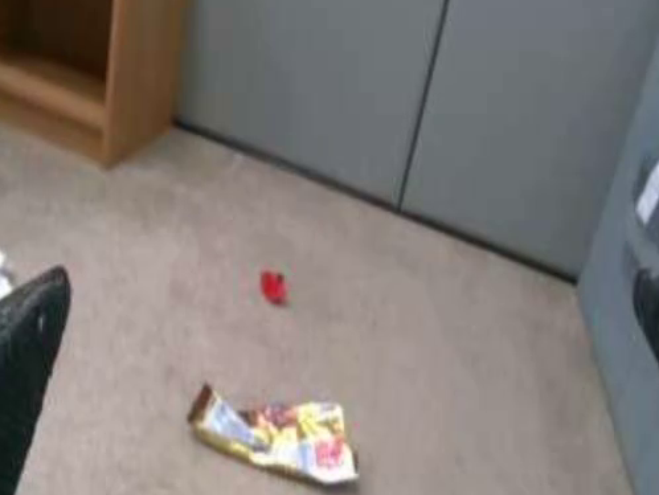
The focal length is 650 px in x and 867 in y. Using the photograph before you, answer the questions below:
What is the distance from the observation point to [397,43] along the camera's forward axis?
4.795 ft

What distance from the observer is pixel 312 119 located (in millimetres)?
1546

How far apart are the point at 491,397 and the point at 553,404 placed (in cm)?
12.6

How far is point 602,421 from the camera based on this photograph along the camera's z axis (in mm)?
1094

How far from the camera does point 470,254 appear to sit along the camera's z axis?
1.505 m

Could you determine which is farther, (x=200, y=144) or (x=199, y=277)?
(x=200, y=144)

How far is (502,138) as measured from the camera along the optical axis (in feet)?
4.848

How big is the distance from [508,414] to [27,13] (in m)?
1.301

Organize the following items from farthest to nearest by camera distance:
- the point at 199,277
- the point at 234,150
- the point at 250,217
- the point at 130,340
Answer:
the point at 234,150, the point at 250,217, the point at 199,277, the point at 130,340

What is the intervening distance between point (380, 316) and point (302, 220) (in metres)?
0.303

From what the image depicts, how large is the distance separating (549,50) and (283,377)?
861mm

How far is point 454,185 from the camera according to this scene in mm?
1529

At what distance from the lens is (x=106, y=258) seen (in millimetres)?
1016

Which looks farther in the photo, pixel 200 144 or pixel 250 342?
pixel 200 144

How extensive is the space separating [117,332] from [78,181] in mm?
415

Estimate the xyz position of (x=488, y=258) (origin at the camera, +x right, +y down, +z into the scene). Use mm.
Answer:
(371, 20, 1524)

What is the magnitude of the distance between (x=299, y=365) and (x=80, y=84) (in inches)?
31.42

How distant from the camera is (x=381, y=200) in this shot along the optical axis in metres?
1.569

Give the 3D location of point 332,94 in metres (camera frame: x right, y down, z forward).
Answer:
(0.006, -0.269, 1.521)

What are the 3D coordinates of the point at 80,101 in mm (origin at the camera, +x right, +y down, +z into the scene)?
(-522, -229, 1322)

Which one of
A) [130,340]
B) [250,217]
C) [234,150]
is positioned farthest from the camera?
[234,150]

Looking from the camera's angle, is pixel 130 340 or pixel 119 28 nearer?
pixel 130 340

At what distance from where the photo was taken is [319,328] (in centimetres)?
104.6
